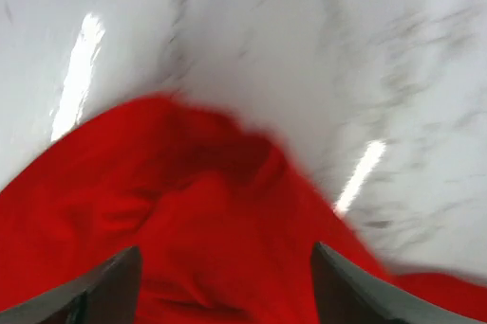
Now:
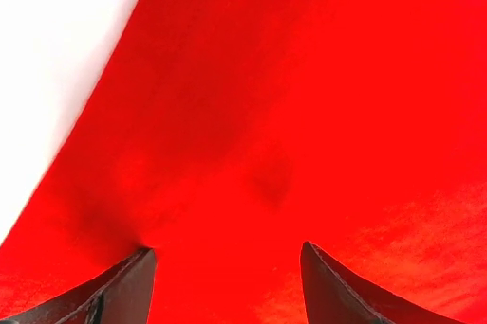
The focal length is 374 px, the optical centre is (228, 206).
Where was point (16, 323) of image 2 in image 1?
on the gripper
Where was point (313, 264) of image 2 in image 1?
on the gripper
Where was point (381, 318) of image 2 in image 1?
on the gripper
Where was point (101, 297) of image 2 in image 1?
on the gripper
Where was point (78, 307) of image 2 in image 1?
on the gripper
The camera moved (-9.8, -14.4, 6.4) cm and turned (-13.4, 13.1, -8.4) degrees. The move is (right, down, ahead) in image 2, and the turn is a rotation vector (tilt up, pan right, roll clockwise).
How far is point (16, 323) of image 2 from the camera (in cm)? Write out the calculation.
In image 1: it moves with the camera, so can't triangulate
Depth by eye ≈ 7.4 cm
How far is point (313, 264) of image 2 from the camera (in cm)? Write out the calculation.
In image 1: it moves with the camera, so can't triangulate
Depth by eye ≈ 12.6 cm
